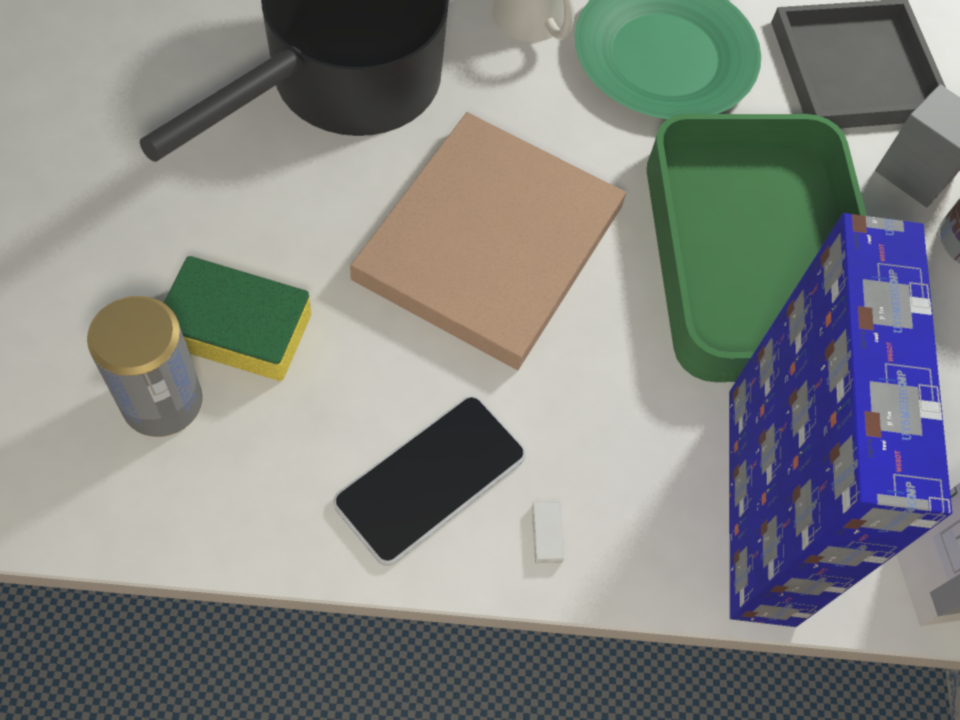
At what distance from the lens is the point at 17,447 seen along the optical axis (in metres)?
0.890

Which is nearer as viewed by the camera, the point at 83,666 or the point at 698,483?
the point at 698,483

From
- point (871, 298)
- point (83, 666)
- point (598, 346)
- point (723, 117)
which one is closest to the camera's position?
point (871, 298)

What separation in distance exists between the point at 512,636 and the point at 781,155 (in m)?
0.749

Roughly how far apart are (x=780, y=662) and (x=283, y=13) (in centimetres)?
104.8

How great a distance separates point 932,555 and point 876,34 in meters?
0.587

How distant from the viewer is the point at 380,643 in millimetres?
1476

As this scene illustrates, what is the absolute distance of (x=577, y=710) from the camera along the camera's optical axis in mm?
1455

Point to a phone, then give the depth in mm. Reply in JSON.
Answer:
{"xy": [428, 480], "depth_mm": 894}

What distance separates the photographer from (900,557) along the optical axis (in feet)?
2.939

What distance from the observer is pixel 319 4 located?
3.635 ft

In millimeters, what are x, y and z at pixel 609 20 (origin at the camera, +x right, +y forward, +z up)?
(132, 1134, 347)

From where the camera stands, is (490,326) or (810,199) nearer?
(490,326)

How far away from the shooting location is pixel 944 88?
40.30 inches

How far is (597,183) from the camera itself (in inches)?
40.11

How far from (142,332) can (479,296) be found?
0.945 feet

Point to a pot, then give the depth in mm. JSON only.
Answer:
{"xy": [331, 85], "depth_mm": 992}

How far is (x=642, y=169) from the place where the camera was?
1062mm

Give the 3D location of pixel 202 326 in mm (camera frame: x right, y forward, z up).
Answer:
(-228, 909, 27)
